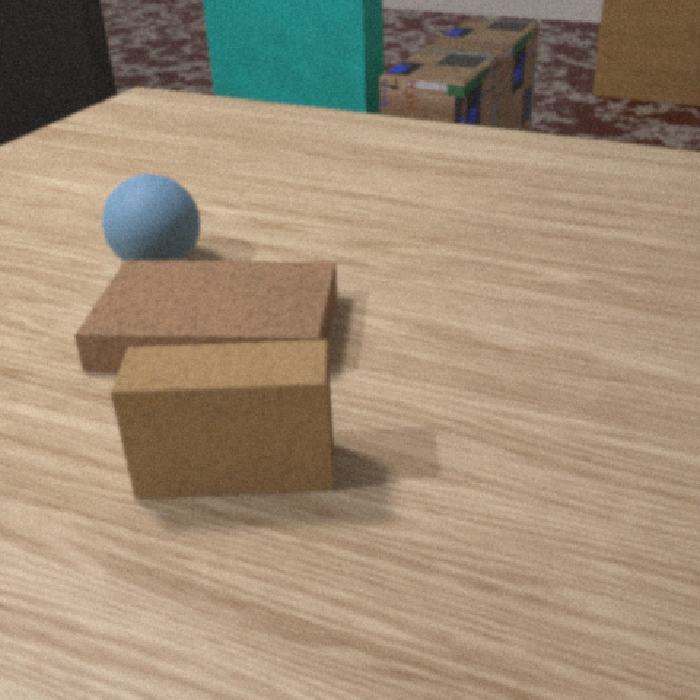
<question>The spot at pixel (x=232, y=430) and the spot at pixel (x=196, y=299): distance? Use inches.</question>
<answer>6.0</answer>
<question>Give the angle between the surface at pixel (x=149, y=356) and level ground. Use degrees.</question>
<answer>0</answer>
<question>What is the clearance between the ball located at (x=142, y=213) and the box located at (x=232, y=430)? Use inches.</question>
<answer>7.1</answer>
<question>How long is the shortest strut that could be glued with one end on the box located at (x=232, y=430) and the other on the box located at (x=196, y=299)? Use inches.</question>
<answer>2.4</answer>
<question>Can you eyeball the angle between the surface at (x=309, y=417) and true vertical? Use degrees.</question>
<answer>0</answer>
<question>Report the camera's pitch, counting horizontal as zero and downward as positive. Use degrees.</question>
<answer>33</answer>
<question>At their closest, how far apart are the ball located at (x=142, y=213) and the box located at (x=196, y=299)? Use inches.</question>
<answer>0.4</answer>
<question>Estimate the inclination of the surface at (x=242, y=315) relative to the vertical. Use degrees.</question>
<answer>90</answer>
